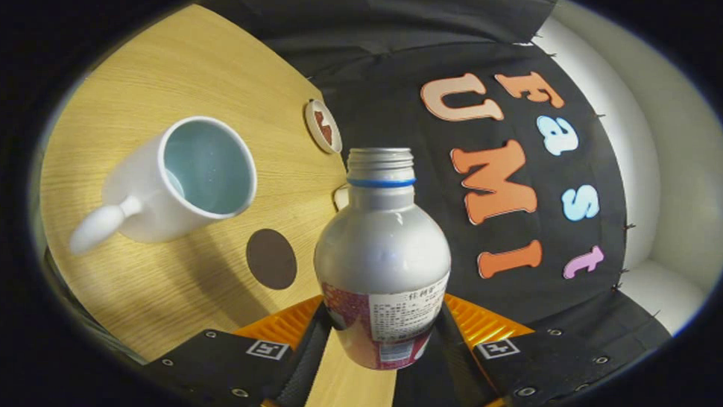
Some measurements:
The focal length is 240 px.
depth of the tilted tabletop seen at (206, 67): 0.242 m
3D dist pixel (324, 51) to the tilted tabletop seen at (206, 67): 0.833 m
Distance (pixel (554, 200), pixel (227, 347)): 1.002 m
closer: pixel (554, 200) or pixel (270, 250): pixel (270, 250)
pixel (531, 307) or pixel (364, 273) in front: pixel (364, 273)
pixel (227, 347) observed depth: 0.066 m
